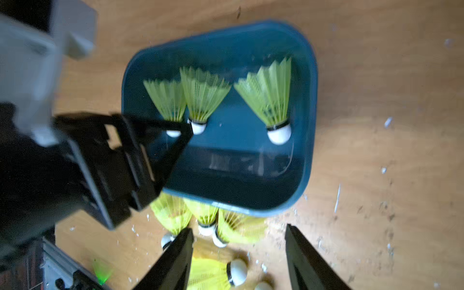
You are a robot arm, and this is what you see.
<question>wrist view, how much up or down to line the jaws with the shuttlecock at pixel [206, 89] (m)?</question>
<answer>0.056 m up</answer>
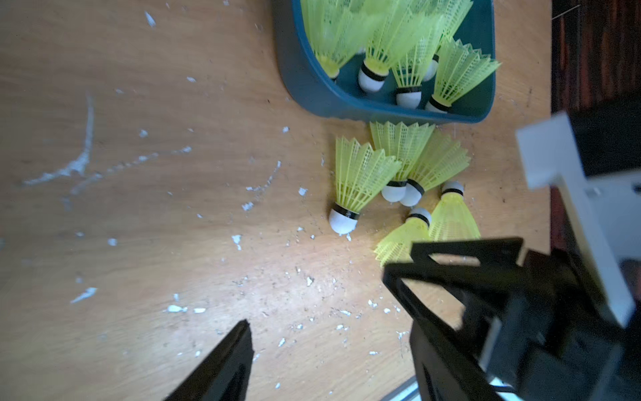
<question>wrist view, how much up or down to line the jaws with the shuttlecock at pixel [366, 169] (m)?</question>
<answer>0.024 m up</answer>
